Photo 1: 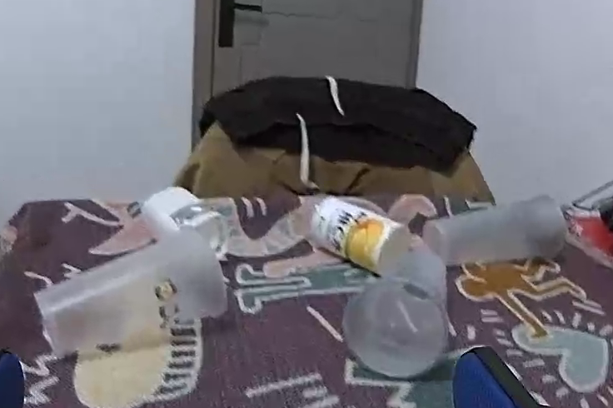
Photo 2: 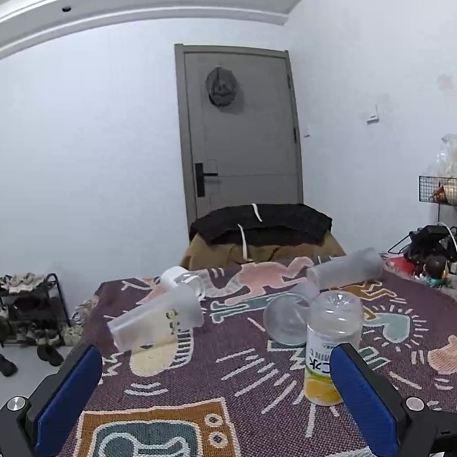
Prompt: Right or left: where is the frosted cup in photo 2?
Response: left

